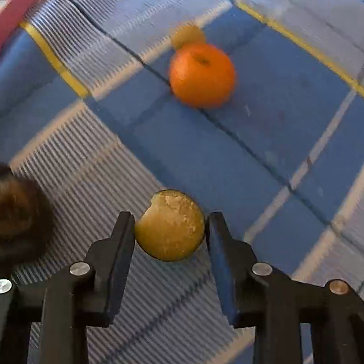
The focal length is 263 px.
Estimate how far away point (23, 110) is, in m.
0.17
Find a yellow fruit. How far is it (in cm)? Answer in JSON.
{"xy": [170, 226], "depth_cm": 11.0}
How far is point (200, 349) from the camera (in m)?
0.11
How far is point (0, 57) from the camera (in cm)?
19.1
